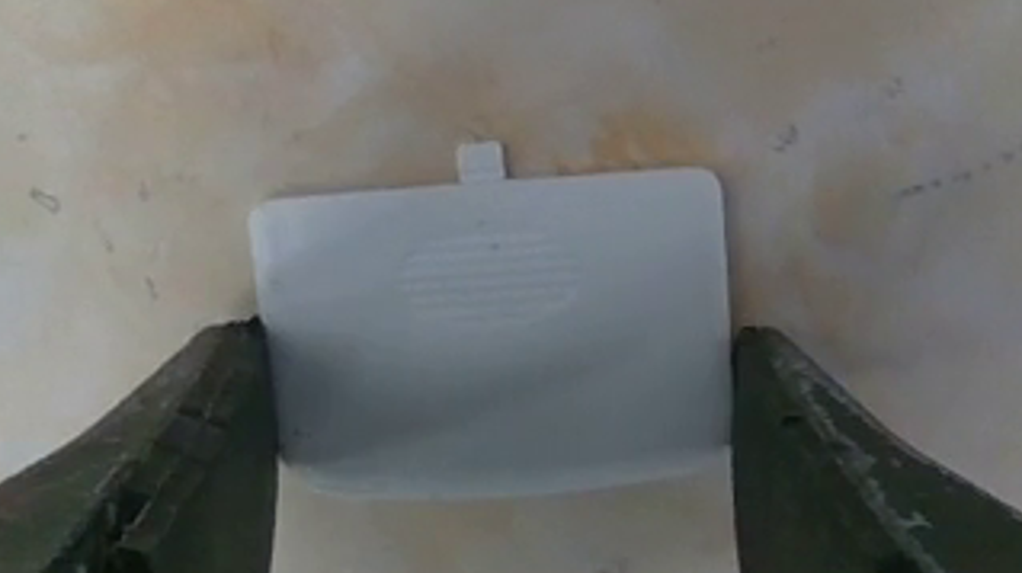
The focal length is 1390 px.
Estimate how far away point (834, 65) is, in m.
0.140
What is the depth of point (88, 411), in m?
0.155
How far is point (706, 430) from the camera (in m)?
0.148
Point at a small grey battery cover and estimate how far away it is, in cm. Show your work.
Position in the image: (498, 318)
Edge pixels: (268, 332), (729, 306)
Size in pixels = sqrt((729 - 268)**2 + (332 - 306)**2) = 462 px
Physical size ~ 4.9 cm
Depth = focal length * physical size / size in pixels = 1390 * 4.9 / 462 = 14.7 cm
